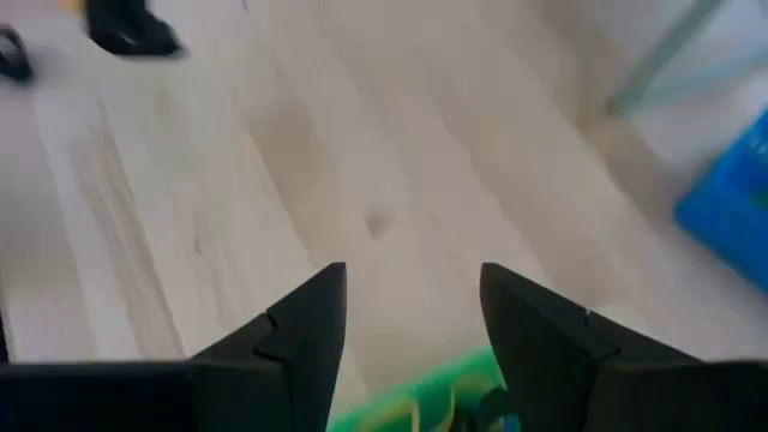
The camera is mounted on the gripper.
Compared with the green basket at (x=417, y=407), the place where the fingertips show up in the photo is higher.
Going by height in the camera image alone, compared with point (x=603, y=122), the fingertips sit lower.
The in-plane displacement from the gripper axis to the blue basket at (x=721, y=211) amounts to 8.3 inches to the right and 1.2 inches down.
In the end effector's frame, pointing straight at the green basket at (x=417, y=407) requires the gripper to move down.
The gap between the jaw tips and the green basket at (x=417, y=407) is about 4.4 inches.
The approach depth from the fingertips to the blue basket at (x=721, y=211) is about 5.5 inches.
